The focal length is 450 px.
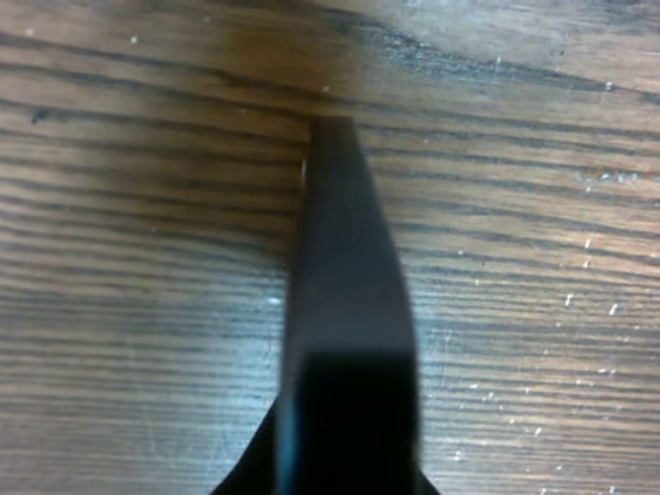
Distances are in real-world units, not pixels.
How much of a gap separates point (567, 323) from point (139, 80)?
0.380 ft

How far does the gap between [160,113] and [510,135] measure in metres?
0.074

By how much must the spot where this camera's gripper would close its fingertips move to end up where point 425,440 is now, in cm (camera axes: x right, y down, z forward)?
(2.7, 2.3, 3.5)

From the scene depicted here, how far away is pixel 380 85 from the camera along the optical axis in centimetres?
9.1

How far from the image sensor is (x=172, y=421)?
125 millimetres

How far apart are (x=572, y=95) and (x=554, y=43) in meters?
0.011

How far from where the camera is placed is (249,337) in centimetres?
11.4

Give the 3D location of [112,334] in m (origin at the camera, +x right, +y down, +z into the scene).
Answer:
(-0.055, 0.022, 0.113)

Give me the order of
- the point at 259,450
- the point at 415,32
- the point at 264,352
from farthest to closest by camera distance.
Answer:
the point at 264,352 → the point at 415,32 → the point at 259,450

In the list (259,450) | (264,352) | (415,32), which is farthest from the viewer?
(264,352)

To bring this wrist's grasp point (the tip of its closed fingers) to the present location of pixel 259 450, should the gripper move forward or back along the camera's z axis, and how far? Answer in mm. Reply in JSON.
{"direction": "back", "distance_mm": 29}

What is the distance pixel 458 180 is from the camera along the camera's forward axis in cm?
9.9

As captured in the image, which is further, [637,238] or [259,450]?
[637,238]

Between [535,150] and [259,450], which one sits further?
[535,150]

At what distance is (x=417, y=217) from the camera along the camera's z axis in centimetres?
10.2

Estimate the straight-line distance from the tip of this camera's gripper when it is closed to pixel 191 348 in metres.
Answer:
0.042

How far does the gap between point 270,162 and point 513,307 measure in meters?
0.070

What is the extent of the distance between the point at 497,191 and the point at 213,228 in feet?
0.212

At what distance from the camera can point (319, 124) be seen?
0.093 m

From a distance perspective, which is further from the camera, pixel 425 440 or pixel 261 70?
pixel 425 440

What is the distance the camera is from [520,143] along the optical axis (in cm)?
9.6

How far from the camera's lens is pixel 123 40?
0.087 m

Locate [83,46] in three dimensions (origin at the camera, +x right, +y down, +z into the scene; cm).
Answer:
(-4.8, -3.9, 8.7)

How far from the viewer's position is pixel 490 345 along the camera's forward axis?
117 millimetres

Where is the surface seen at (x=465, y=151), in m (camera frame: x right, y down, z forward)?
(0.029, -0.021, 0.096)

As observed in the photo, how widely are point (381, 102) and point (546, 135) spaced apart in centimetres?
3.7

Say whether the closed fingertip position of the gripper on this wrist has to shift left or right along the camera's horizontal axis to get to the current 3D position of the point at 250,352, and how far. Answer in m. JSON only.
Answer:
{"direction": "left", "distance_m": 0.021}
